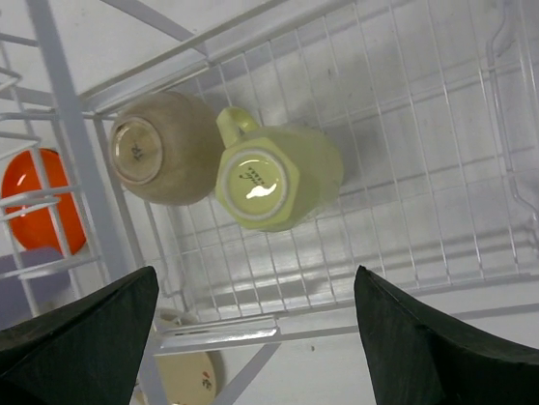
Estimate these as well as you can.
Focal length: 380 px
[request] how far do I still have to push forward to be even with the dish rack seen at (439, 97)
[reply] Still 23.1 centimeters.
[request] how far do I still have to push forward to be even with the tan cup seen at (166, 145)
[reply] Still 18.4 centimeters.
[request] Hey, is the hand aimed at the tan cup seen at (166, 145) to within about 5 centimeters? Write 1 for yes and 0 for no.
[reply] 0
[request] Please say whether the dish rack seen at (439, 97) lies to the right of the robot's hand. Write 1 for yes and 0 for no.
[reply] 1
